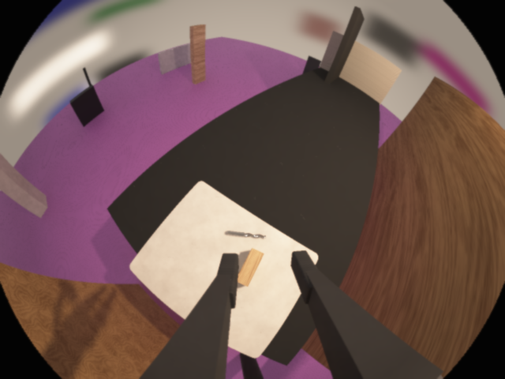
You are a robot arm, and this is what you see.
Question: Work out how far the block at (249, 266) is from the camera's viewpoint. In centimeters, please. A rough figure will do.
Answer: 32 centimeters

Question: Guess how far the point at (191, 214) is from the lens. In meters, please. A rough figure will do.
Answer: 0.39 meters

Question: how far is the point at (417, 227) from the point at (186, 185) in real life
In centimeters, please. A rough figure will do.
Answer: 86 centimeters

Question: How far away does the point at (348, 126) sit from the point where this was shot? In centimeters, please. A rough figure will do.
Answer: 69 centimeters

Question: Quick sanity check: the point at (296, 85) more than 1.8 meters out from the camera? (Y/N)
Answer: N

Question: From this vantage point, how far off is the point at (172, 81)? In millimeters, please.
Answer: 1913 millimeters

